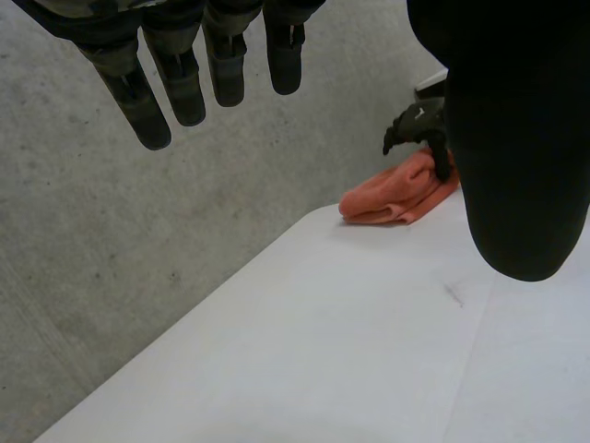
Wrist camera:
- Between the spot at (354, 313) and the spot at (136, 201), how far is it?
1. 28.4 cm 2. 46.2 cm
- 2. 46.2 cm
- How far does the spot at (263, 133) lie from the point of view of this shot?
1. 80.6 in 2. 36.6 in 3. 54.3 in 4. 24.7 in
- 2. 36.6 in
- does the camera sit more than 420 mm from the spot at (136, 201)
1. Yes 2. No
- 1. Yes
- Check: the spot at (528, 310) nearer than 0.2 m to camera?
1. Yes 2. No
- 2. No
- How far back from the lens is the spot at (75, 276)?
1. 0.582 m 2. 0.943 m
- 1. 0.582 m
